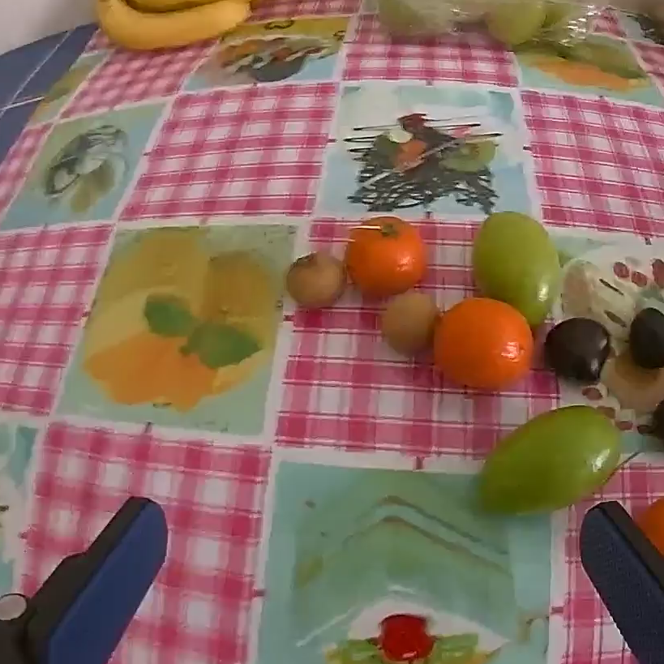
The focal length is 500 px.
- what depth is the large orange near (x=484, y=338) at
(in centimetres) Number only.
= 18.5
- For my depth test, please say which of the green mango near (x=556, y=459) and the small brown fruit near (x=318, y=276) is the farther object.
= small brown fruit
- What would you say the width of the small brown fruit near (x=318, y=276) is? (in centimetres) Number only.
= 2.7
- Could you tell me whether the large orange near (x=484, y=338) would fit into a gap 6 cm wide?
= yes
